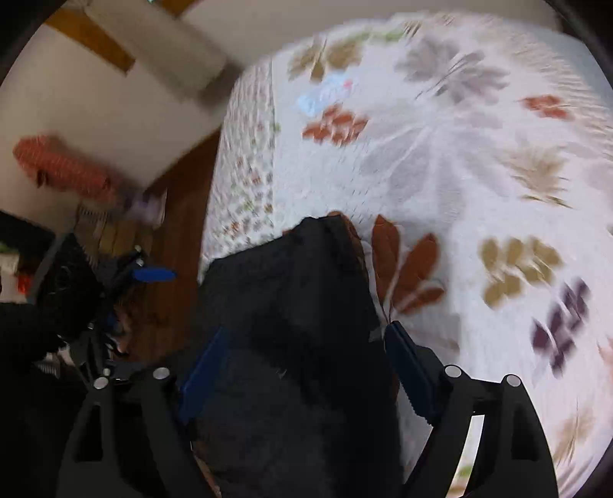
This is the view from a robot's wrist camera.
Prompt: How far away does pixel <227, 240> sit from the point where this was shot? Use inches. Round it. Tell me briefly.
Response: About 11 in from the camera.

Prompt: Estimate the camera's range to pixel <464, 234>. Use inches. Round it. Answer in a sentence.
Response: It's 6 in away.

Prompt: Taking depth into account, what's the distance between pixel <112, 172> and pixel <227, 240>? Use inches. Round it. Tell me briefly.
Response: Best guess: 71 in.

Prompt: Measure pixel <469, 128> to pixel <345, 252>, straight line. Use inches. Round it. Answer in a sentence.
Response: The distance is about 7 in.

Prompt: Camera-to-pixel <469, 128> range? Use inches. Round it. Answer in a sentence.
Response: It's 7 in away.

